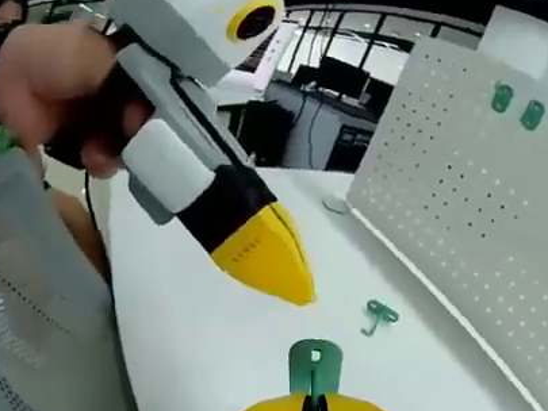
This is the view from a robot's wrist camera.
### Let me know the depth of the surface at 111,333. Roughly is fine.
About 9 in from the camera.

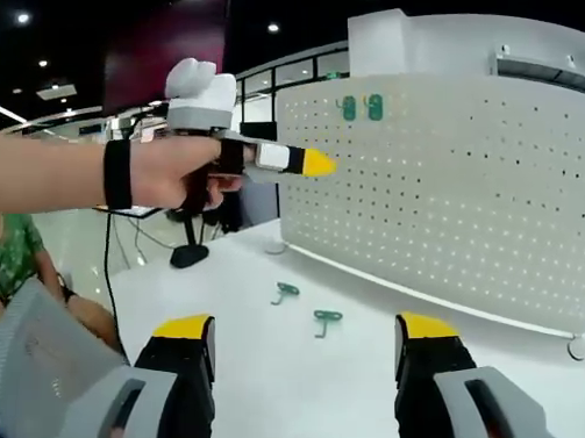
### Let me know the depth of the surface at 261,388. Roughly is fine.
About 9 in from the camera.

